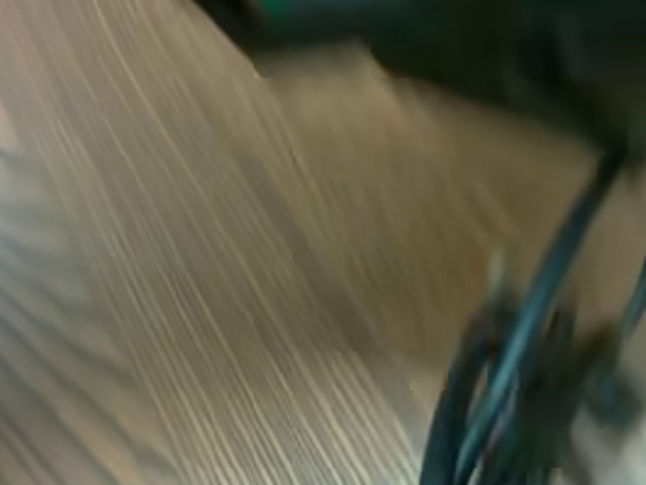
Report the point-to-point distance between the surface at (220, 266) and the surface at (393, 162).
0.087m
Report the point-to-point distance between the surface at (86, 352) and the surface at (247, 315).
0.072m
Report the point-to-point distance between the surface at (576, 318) and the surface at (537, 378).
0.029m
How far does the camera sit from the surface at (247, 315)?
0.335m
Tell me how far into the scene the surface at (537, 378) sits, measured from the camera.
0.284m
